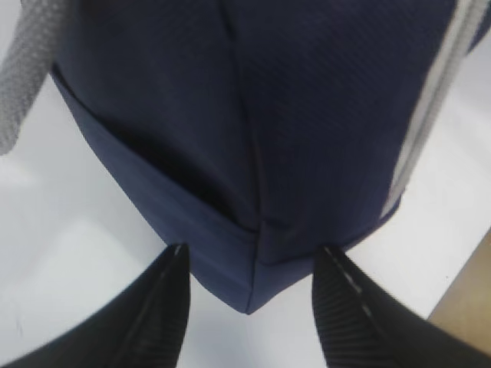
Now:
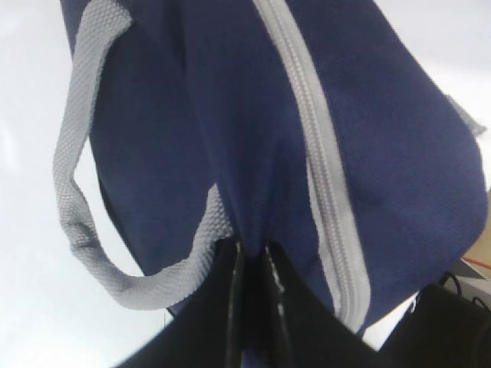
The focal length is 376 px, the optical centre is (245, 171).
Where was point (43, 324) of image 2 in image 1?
out of view
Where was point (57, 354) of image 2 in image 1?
out of view
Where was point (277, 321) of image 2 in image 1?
on the gripper
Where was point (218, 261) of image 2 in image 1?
on the gripper
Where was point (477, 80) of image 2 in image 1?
[469, 123]
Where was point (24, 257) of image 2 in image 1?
out of view
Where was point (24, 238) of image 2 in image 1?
out of view
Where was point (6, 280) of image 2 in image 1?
out of view
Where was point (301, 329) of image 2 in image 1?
on the gripper
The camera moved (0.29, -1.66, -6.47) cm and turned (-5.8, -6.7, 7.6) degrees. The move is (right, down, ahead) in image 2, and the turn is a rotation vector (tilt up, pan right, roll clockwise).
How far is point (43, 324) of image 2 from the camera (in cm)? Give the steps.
Same point in image 1: out of view, so can't triangulate
Depth by eye ≈ 32.0 cm
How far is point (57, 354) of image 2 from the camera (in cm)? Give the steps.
Same point in image 1: out of view, so can't triangulate
Depth by eye ≈ 31.5 cm
